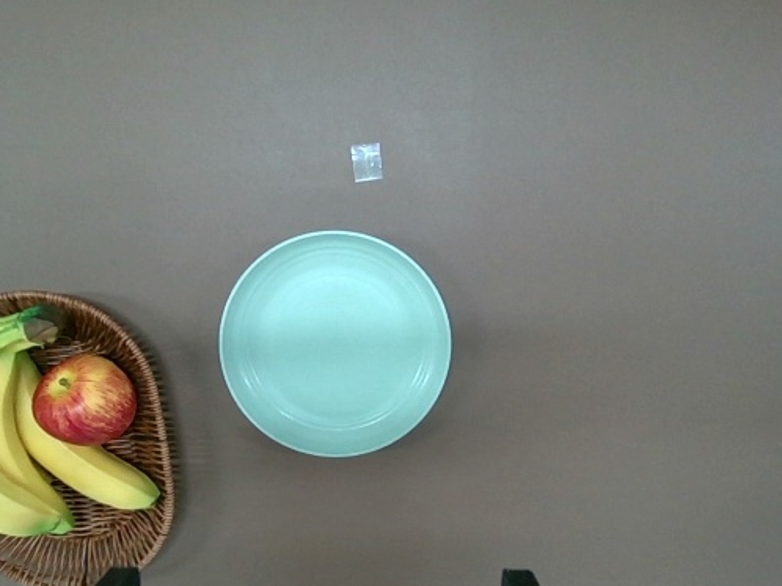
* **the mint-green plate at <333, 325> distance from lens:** 53.7 cm
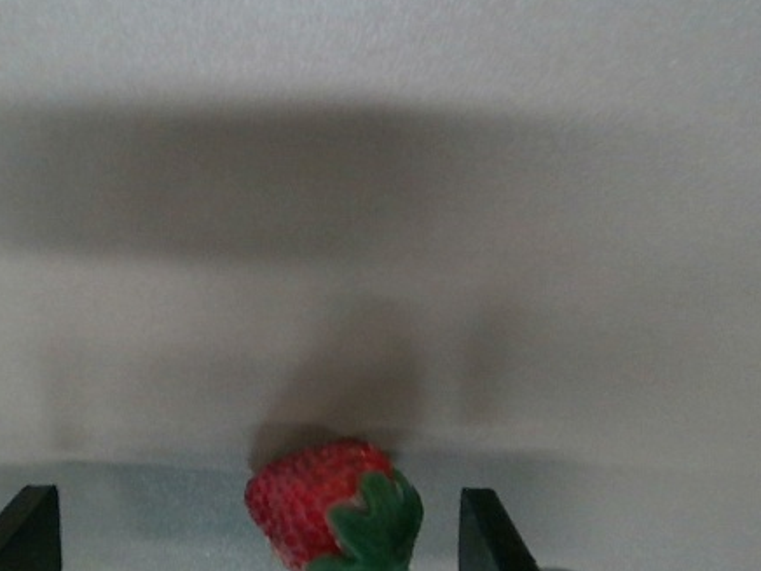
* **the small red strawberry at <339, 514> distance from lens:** 13.5 cm
